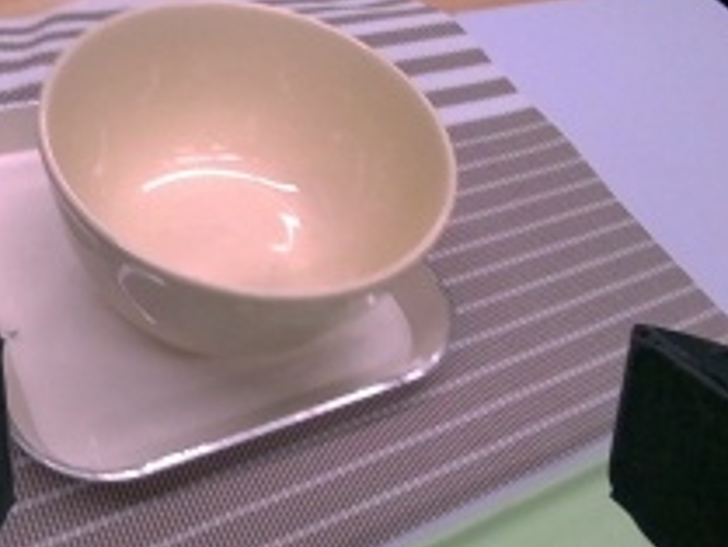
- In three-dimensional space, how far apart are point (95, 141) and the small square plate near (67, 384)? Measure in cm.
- around 7.6 cm
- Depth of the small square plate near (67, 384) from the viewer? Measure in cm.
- around 21.9 cm
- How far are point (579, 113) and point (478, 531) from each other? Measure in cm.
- around 23.9 cm
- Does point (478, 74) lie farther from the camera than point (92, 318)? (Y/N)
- Y
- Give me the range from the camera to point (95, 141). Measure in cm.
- around 22.8 cm
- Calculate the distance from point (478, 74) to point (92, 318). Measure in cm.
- around 24.1 cm
